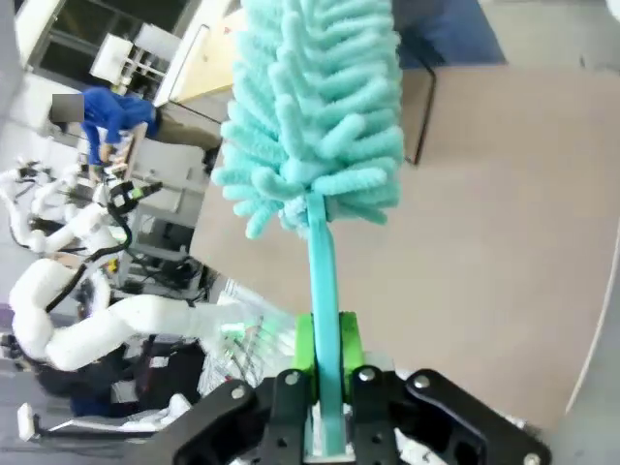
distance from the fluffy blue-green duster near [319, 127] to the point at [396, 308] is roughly 21.1 inches
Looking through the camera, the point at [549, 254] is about 17.8 inches away.
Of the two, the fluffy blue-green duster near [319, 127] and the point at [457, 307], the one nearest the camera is the fluffy blue-green duster near [319, 127].
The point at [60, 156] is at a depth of 190.4 inches.
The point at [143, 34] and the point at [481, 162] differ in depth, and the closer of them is the point at [481, 162].
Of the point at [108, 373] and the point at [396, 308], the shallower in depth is the point at [396, 308].
